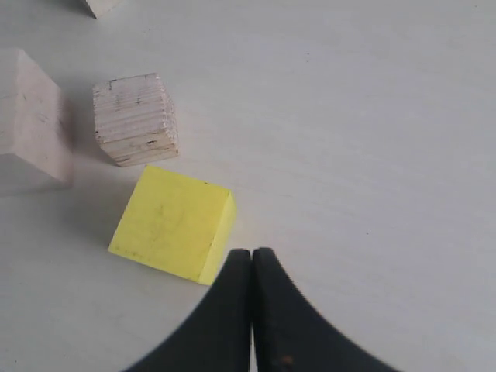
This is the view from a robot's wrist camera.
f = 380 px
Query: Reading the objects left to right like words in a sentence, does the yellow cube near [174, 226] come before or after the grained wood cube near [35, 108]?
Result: After
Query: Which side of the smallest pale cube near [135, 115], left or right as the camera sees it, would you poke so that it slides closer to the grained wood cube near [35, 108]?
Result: Right
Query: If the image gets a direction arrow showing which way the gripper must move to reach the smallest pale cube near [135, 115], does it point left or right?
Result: Left
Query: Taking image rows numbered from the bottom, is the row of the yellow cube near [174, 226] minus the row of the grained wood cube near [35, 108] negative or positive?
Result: Negative
